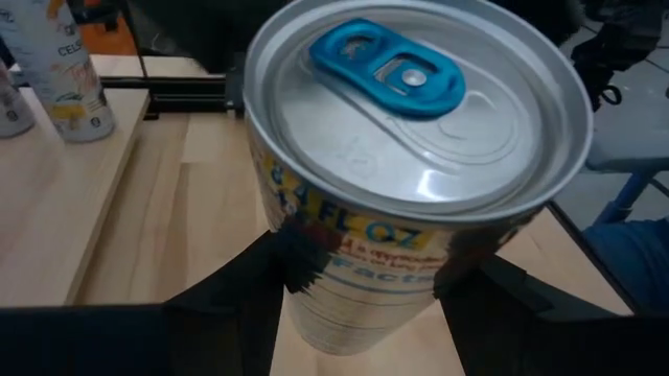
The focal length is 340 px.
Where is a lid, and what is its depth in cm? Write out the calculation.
Position in the image: (405, 118)
Endpoints: (271, 85), (541, 134)
Apparent size = √((541 − 271)² + (134 − 85)²) = 274 px
Real size ≈ 4.2 cm
Depth = focal length × real size / apparent size = 340 × 4.2 / 274 = 5.2 cm
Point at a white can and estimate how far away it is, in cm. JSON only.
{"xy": [17, 119], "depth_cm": 36.2}
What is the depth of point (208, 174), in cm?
42.2
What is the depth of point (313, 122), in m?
0.050
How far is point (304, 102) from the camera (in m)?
0.051
